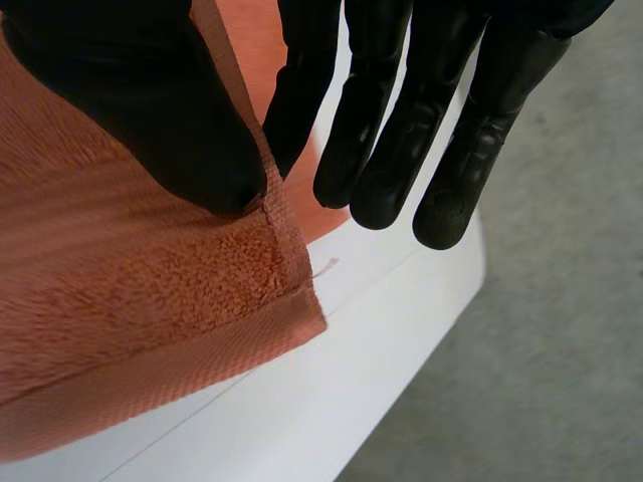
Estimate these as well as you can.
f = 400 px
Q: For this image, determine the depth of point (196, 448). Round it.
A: The camera is 23cm from point (196, 448).
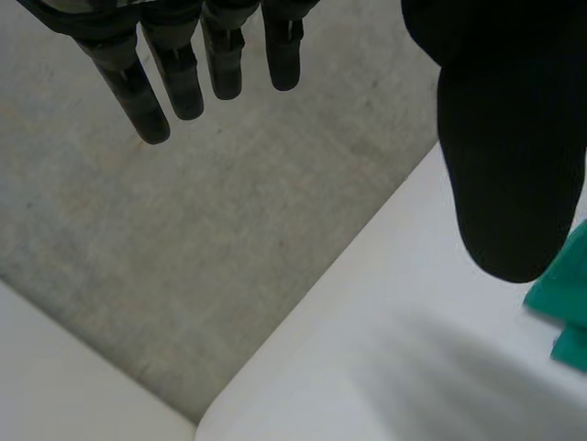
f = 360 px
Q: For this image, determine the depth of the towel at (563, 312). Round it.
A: The camera is 23cm from the towel at (563, 312).
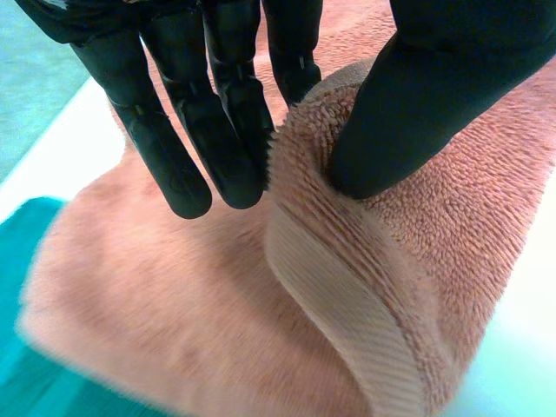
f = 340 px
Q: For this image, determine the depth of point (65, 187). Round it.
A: The camera is 36cm from point (65, 187).
